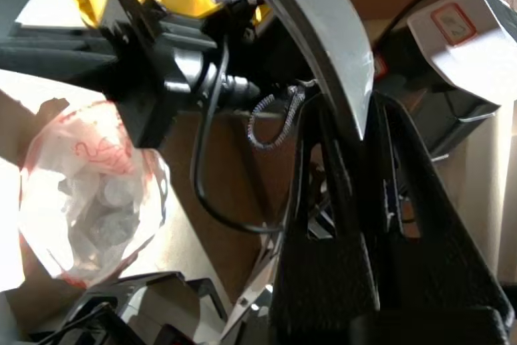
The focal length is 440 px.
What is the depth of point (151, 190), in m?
0.729
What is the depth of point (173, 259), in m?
1.082
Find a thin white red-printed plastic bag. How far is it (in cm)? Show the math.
Position in the image: (94, 179)
Endpoints: (35, 138), (138, 251)
Span in pixels = √((138 − 35)² + (251 − 138)²) = 153 px
Real span ≈ 25.6 cm
Distance = focal length × real span / span in pixels = 440 × 25.6 / 153 = 73.6 cm
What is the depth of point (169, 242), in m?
1.077
